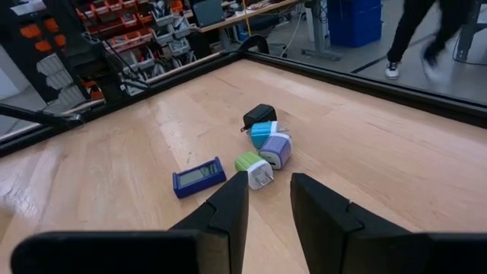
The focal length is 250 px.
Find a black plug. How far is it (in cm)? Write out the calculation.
Pixel: (259, 115)
Edges: (242, 120), (274, 110)
Size in pixels = √((274 - 242)² + (120 - 110)²) = 34 px
Actual size ≈ 4.8 cm
Depth = focal length · actual size / size in pixels = 250 · 4.8 / 34 = 35.3 cm
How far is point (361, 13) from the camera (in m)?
2.845
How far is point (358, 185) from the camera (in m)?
0.246
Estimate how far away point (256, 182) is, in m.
0.268
